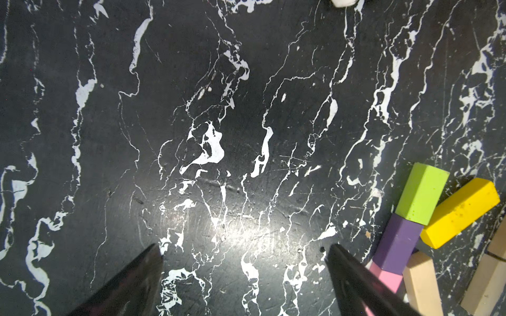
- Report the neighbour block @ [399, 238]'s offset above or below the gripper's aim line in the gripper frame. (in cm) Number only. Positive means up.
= -8.1
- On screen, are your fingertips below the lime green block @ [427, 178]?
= Yes
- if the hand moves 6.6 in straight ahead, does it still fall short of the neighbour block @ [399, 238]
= No
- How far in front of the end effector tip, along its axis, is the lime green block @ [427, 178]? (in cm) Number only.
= 9.7
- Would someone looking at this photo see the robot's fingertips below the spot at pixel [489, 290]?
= No
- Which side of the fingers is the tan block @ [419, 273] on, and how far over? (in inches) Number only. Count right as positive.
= 8.0
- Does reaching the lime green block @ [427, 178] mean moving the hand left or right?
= right
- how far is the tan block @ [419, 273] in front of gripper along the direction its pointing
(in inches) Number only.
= 2.5
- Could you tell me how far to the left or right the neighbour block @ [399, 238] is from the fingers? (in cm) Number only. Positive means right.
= 17.1
